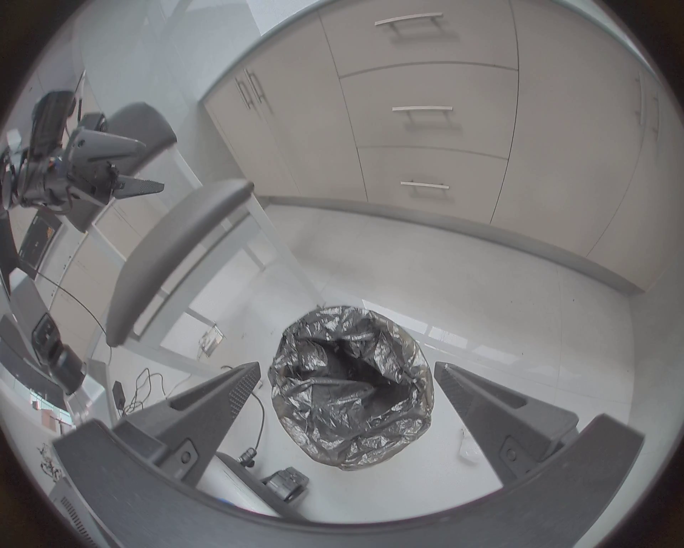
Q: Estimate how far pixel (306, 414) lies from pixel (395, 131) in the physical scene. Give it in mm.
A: Straight line: 664 millimetres.
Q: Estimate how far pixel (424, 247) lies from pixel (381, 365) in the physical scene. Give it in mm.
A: Straight line: 506 millimetres.
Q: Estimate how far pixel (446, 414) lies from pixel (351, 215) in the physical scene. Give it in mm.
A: Straight line: 836 millimetres.
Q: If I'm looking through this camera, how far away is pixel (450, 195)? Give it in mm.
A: 497 millimetres or so.
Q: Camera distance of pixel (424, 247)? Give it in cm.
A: Looks like 64.2 centimetres.
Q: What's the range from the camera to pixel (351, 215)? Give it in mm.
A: Its depth is about 864 millimetres.
